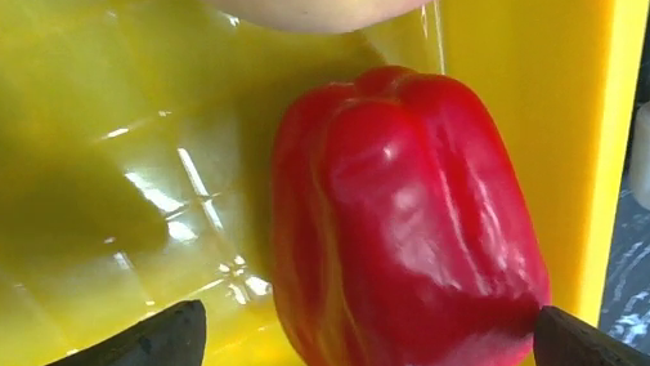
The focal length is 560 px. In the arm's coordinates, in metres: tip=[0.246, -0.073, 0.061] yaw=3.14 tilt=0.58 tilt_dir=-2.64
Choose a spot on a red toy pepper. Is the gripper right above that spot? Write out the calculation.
Red toy pepper: at (413, 272)
Spot straight below the gripper: (366, 315)
Gap right in the image ≈ 0.002 m
Gap up in the image ≈ 0.026 m
Image right, in the arm's axes = (cos(yaw), sin(yaw)) = (cos(3.14), sin(3.14)) = (-1.000, 0.002)
Image up, in the arm's axes = (-sin(yaw), cos(yaw)) = (-0.002, -1.000)
Move = gap right · image right + gap up · image up = 0.002 · (-1.000, 0.002) + 0.026 · (-0.002, -1.000) = (-0.002, -0.026) m
New position = tip + move = (0.246, -0.073) + (-0.002, -0.026) = (0.244, -0.099) m
Length of the move = √((-0.002)² + (-0.026)²) = 0.026 m
Lined up (within 0.02 m)? 0.026 ≥ 0.02, so no
